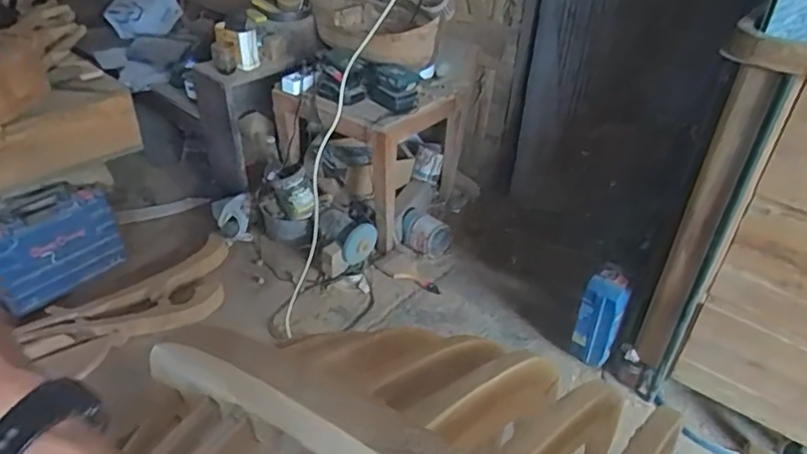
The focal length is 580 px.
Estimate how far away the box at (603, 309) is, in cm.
139.0
